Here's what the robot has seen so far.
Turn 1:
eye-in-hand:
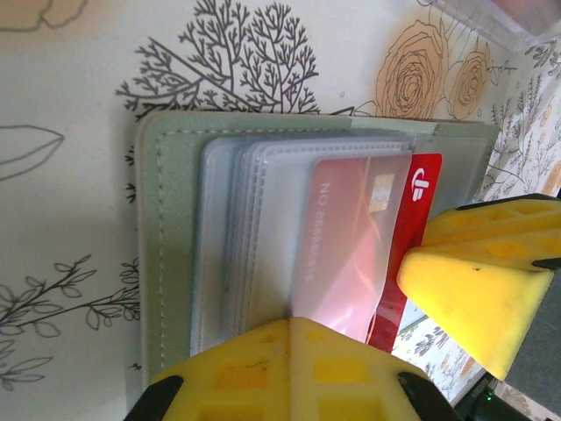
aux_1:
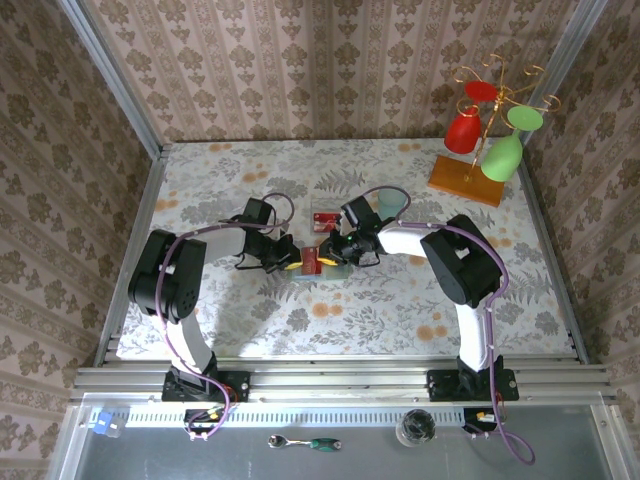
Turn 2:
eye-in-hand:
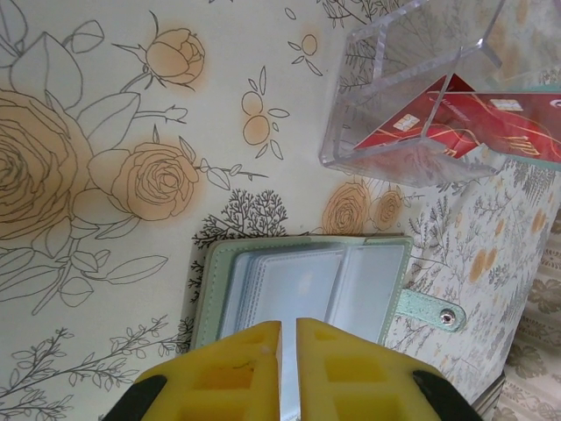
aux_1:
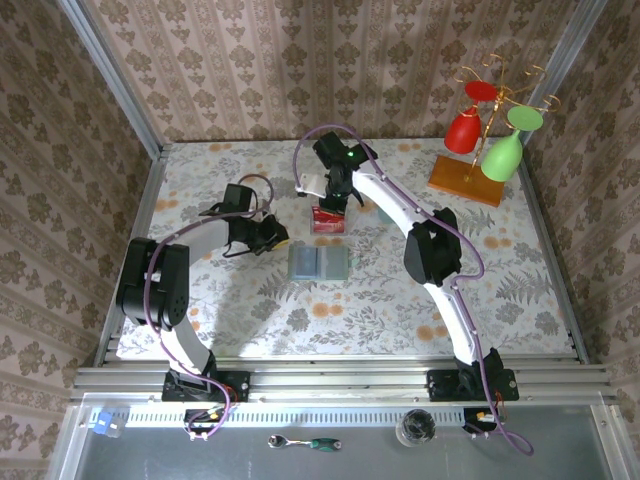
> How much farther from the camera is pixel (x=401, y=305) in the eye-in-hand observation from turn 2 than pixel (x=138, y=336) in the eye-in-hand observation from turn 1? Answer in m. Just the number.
0.175
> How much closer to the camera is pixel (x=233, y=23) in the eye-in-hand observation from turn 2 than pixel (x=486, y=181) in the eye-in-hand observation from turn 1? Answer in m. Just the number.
0.074
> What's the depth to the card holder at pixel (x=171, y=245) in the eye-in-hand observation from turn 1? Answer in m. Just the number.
0.070
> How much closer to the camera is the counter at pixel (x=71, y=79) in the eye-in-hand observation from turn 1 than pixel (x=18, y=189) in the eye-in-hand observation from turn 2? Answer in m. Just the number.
0.036
